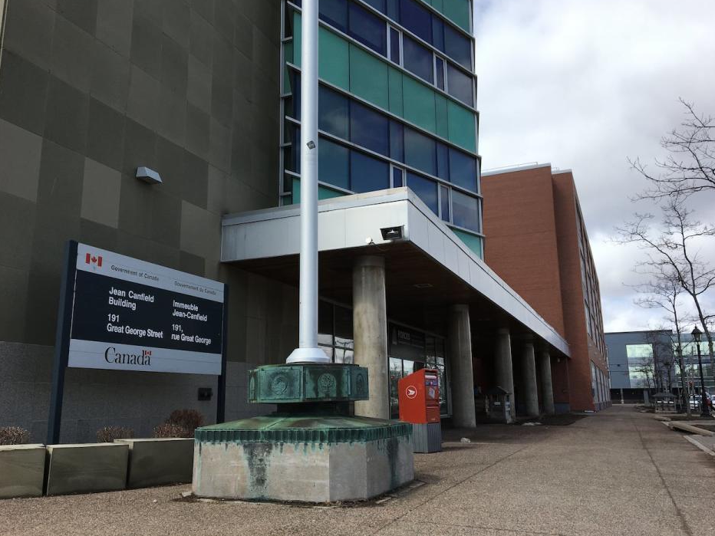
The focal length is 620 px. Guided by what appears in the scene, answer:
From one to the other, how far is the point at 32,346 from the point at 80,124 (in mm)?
4492

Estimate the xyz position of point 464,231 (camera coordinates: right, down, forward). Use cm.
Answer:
(421, -142, 2422)

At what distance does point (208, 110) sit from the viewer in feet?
53.0

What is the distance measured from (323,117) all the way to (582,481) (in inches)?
521

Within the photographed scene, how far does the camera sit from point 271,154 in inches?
732

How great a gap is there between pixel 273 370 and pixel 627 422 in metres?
27.3

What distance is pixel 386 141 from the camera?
21158 mm

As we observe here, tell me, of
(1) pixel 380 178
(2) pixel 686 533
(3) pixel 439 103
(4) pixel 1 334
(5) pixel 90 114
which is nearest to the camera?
(2) pixel 686 533

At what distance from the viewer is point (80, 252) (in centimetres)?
1055

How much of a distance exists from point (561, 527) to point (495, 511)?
925 mm

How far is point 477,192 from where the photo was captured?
25.3m

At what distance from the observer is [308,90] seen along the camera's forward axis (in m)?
9.74

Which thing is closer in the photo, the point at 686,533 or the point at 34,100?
the point at 686,533

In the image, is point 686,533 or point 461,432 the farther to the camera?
point 461,432

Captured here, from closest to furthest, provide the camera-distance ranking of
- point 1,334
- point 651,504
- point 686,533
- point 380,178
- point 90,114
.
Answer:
point 686,533
point 651,504
point 1,334
point 90,114
point 380,178

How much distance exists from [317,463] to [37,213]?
7.48 m

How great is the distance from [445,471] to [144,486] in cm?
473

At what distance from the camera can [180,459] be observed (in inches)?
367

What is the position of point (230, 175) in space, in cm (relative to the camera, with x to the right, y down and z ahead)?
(-346, -251, 1678)

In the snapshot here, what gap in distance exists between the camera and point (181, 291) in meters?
13.1

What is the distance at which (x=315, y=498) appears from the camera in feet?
22.8

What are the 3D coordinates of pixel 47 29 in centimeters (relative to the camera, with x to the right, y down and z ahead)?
(-592, -457, 1174)

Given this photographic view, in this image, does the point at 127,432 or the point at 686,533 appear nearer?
the point at 686,533
